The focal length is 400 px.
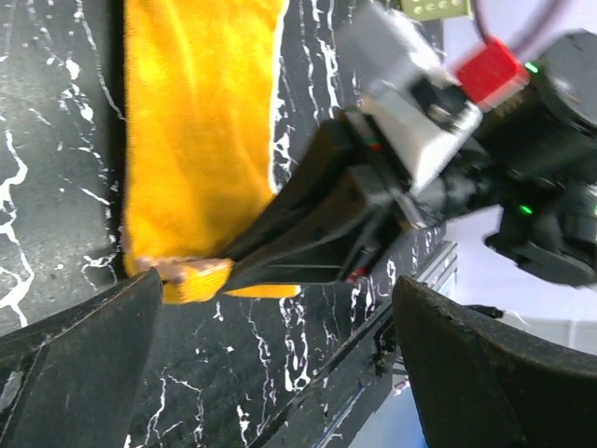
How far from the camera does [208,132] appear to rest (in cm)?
25.8

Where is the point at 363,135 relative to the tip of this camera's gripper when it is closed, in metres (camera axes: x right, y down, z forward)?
(0.042, -0.065, 0.057)

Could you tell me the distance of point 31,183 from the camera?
18.8 cm

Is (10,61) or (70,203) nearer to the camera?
(10,61)

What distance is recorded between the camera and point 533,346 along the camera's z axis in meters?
0.082

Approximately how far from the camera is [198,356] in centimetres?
28.5

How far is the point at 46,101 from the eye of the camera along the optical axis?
0.626ft

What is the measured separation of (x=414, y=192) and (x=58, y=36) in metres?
0.193

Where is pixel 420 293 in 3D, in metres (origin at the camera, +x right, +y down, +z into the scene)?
(0.035, 0.020, 0.119)

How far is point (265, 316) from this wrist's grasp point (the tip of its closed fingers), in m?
0.207

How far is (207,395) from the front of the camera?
295mm

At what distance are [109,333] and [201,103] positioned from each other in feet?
0.600

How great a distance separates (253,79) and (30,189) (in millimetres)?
166

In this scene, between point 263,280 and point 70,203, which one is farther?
point 263,280

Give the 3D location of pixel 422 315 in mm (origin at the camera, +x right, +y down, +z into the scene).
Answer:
(35, 26, 116)

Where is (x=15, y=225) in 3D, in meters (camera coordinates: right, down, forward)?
(-0.134, 0.001, 0.183)

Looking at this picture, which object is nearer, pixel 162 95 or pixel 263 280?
pixel 162 95

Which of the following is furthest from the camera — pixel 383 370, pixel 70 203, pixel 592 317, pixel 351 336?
pixel 592 317

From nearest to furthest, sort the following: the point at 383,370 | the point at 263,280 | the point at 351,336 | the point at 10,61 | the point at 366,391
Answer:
the point at 10,61, the point at 263,280, the point at 351,336, the point at 366,391, the point at 383,370

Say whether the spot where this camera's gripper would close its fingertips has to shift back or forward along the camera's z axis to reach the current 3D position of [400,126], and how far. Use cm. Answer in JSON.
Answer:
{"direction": "forward", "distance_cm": 4.4}

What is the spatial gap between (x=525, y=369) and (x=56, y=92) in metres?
0.221

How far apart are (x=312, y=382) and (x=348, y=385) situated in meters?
0.086

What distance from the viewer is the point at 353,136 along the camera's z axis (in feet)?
0.681

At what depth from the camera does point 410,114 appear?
0.576 feet

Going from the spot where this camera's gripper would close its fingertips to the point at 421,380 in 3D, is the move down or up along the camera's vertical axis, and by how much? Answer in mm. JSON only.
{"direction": "down", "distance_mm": 24}

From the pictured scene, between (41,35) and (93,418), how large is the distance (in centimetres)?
18.1

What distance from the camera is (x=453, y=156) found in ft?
0.780
